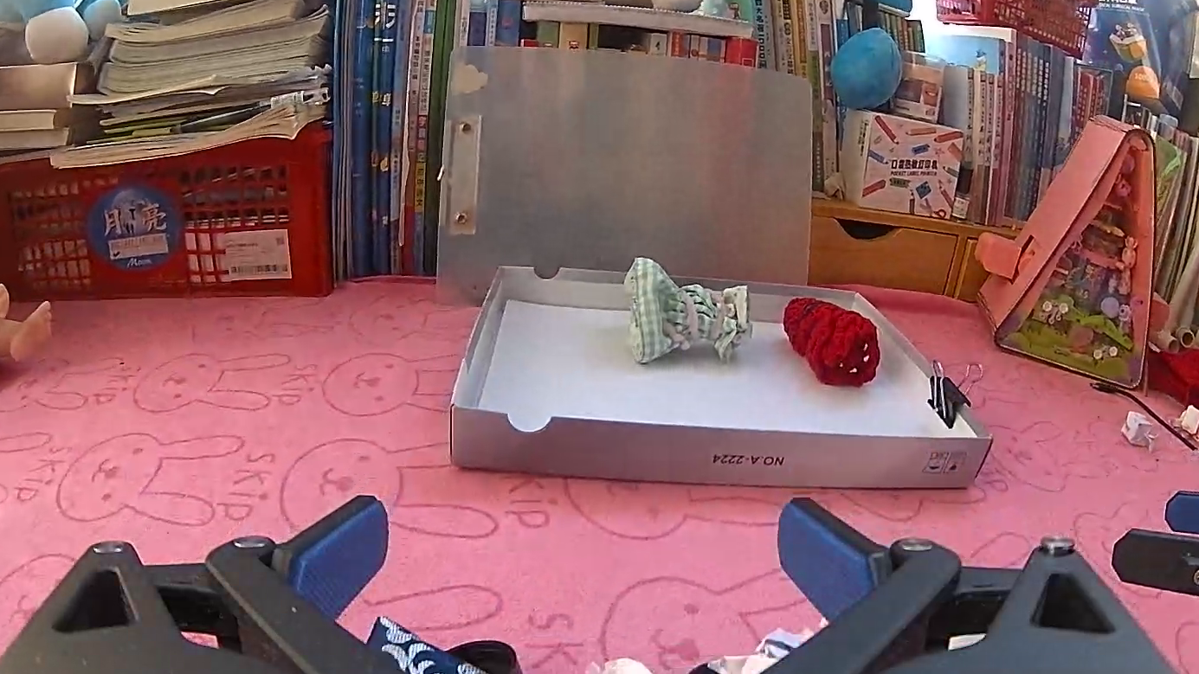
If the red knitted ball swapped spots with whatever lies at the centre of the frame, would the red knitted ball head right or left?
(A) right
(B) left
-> B
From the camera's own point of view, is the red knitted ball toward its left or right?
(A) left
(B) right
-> B
